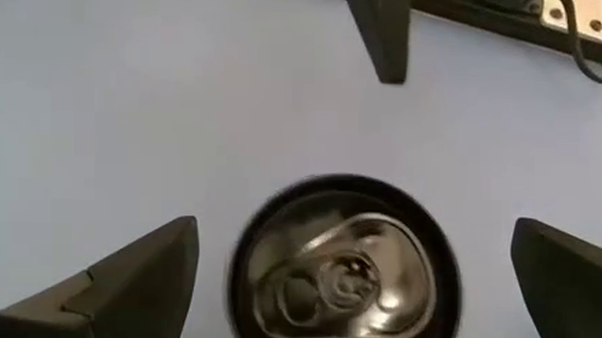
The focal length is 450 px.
Operator: Tell me the distance from the camera to point (x=378, y=117).
Robot: 0.298 m
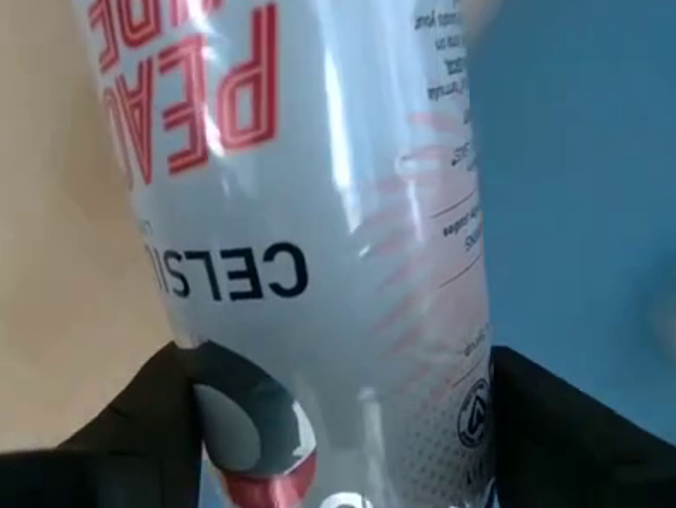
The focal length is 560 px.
Operator: Tell me the distance from the camera to point (x=485, y=6).
Robot: 0.181 m
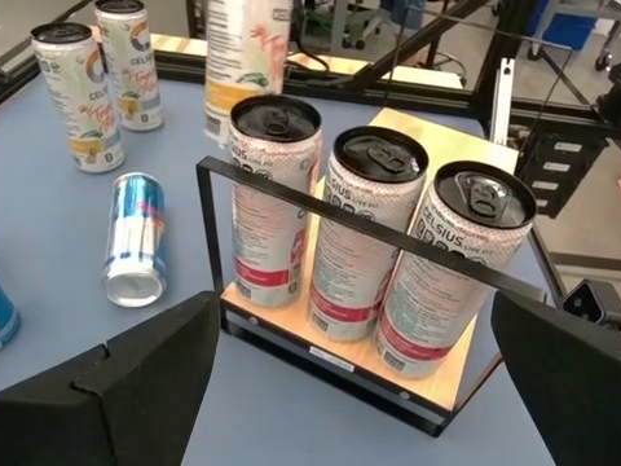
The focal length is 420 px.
Operator: Tell me the distance from the camera to point (x=362, y=277).
Robot: 0.263 m
